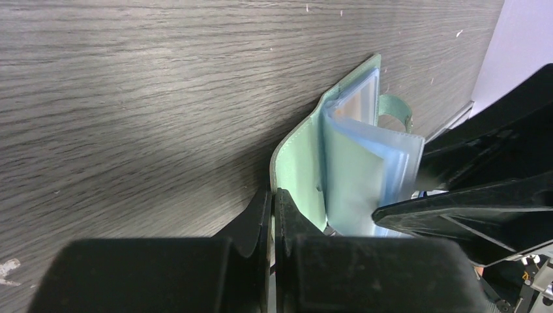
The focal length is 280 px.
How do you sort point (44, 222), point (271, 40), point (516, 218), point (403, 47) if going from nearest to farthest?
point (44, 222) < point (271, 40) < point (516, 218) < point (403, 47)

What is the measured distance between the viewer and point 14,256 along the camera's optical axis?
89 millimetres

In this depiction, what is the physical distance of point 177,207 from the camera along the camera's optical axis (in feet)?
0.424

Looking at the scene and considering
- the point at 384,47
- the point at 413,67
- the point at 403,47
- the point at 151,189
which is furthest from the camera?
the point at 413,67

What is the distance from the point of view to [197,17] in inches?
4.21

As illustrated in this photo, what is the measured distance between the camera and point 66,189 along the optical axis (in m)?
0.093

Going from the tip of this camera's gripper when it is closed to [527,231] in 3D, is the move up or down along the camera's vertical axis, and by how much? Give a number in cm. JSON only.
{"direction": "down", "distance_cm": 2.3}

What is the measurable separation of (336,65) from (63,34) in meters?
0.150

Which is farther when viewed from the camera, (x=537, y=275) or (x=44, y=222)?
(x=537, y=275)

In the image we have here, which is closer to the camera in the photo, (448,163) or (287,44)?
(287,44)

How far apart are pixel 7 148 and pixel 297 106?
131 millimetres

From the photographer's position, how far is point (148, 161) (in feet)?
0.366

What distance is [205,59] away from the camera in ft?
0.378

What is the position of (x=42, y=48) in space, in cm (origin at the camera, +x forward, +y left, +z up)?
(7.7, 6.5, 3.0)

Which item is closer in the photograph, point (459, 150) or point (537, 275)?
point (459, 150)

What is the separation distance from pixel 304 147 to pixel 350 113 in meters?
0.051

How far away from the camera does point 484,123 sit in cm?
16.6

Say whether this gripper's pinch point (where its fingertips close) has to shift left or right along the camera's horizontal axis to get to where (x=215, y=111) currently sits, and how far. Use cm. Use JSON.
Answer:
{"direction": "left", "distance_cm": 2.4}

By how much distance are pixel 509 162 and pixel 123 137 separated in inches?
8.33

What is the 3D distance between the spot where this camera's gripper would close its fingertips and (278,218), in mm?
51

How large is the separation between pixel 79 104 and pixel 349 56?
16.5cm

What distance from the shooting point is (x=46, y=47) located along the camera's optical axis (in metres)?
0.078

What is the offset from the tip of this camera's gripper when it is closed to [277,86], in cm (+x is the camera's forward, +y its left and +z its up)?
(0.2, -0.4, 5.7)

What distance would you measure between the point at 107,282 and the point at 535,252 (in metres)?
0.214

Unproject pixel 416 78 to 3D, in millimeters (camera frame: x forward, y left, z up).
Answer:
(315, -158, 89)

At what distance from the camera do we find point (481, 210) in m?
0.153

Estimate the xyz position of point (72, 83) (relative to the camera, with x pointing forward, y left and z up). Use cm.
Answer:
(8.5, 6.2, 2.2)
